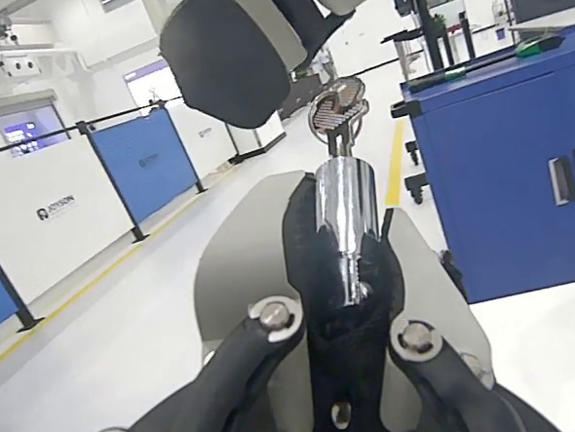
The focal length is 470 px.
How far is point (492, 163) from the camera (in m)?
1.057
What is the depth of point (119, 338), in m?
2.438
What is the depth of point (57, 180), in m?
3.606
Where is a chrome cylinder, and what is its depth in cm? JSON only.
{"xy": [345, 179], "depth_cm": 13.4}
